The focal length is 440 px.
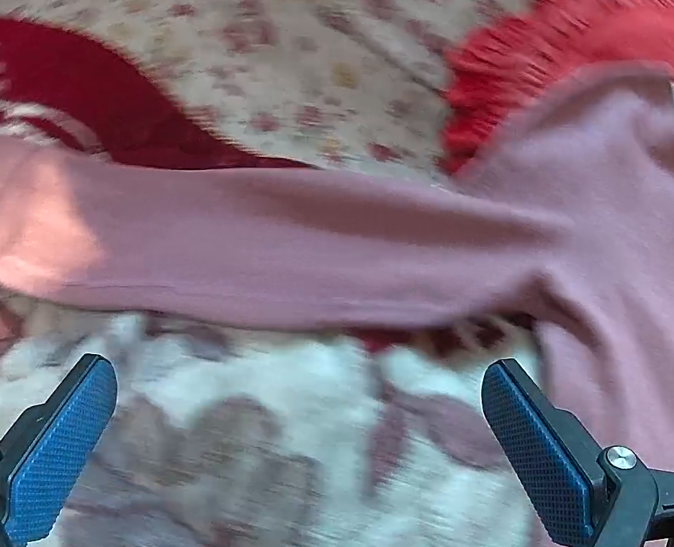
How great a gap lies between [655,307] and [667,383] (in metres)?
0.042

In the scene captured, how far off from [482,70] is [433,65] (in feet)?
0.215

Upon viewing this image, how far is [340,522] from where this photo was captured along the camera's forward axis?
0.158m

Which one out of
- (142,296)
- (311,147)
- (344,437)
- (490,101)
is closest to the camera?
(344,437)

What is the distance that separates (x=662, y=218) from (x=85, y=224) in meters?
0.359

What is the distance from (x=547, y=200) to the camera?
240 mm

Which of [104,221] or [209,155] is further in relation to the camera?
[209,155]

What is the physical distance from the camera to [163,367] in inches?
7.83

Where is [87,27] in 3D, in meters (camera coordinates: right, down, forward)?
(-0.231, -0.230, 0.321)

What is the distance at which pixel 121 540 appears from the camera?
0.142 metres

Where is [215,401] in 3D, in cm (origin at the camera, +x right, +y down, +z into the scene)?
(-5.4, 5.9, 19.0)

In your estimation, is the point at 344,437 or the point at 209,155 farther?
the point at 209,155

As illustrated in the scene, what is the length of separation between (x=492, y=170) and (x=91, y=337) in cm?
26.1

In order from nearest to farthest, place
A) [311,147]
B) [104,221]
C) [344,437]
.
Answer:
[344,437]
[104,221]
[311,147]

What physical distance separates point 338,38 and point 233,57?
0.358 feet

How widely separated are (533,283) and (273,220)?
5.94 inches

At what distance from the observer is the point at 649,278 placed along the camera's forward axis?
206 millimetres

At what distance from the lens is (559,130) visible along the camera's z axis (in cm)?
25.9

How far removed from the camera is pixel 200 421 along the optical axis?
183mm

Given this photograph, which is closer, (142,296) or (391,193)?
(142,296)

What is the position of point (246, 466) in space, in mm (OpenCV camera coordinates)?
(-36, 82, 171)

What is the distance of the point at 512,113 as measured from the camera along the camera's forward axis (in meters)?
0.302

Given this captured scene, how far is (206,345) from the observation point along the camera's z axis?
213 mm
